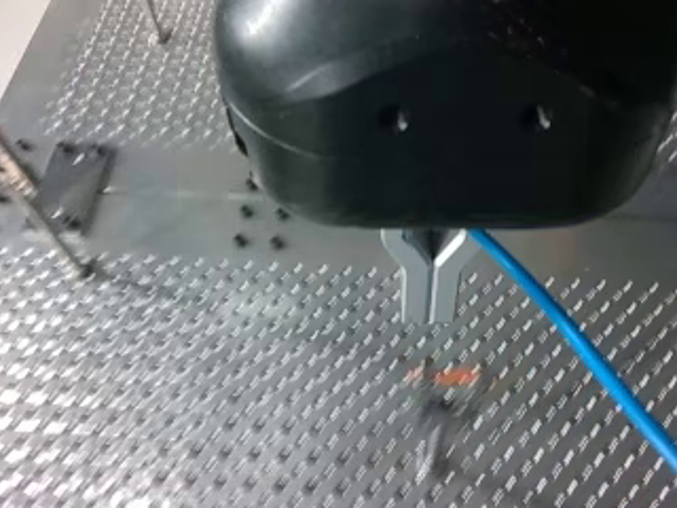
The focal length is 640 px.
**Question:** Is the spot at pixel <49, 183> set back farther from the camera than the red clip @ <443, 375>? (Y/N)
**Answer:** Y

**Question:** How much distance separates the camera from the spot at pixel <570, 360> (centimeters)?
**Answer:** approximately 46 cm

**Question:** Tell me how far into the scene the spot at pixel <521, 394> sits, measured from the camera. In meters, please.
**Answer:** approximately 0.45 m

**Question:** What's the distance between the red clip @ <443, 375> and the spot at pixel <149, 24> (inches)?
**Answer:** approximately 19 in

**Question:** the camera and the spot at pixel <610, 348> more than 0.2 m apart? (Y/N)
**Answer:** Y

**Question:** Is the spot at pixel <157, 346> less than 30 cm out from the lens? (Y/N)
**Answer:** N

